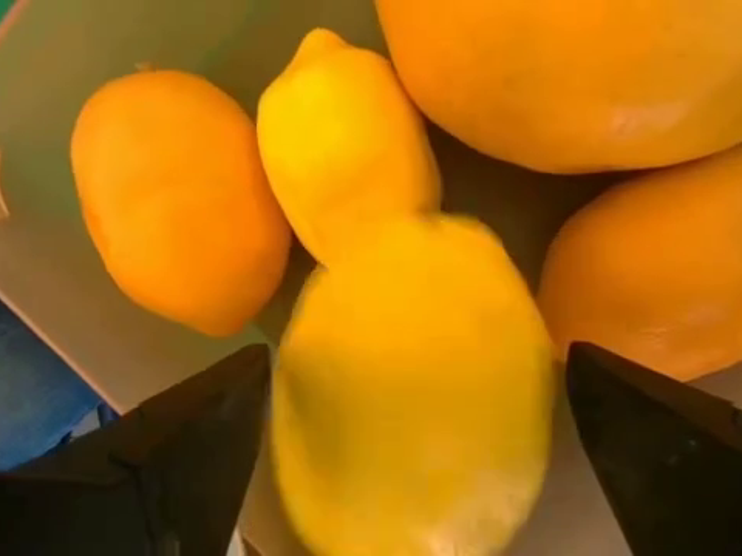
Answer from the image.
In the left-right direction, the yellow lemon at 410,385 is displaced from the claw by 4 millimeters left.
